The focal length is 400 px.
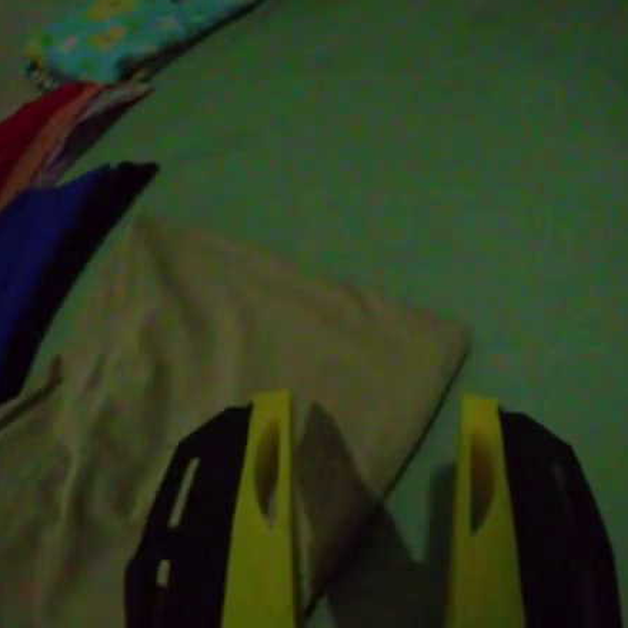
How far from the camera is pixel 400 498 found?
17.5cm

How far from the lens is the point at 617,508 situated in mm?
134

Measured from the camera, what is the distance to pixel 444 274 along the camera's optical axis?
23.7 cm

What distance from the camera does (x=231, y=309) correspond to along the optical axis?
0.275 metres

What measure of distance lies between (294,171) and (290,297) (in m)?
0.143

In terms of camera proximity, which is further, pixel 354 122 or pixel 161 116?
pixel 161 116

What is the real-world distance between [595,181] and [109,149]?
25.42 inches

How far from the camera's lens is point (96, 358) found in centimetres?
29.7

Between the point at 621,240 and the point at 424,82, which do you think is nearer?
the point at 621,240

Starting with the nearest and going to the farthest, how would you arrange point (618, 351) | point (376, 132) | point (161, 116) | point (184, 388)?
point (618, 351) < point (184, 388) < point (376, 132) < point (161, 116)

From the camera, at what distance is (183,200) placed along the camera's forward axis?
386 mm

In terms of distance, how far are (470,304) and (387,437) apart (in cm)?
9.2

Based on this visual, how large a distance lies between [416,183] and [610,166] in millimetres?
158

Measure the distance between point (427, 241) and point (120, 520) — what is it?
26.8 centimetres

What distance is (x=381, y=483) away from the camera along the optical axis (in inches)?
7.07

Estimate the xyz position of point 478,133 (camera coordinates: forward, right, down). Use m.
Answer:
(0.317, 0.133, -0.162)

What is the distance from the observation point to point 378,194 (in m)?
0.298

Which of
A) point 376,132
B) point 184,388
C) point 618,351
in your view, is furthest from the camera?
point 376,132

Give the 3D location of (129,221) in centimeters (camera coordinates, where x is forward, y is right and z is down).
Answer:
(41.0, -19.5, -10.3)

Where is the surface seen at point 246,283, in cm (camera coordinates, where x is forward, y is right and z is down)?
(28.3, -4.7, -2.2)

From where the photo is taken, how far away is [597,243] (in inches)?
8.62

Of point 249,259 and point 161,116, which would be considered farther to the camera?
point 161,116

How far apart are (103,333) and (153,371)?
3.10 inches
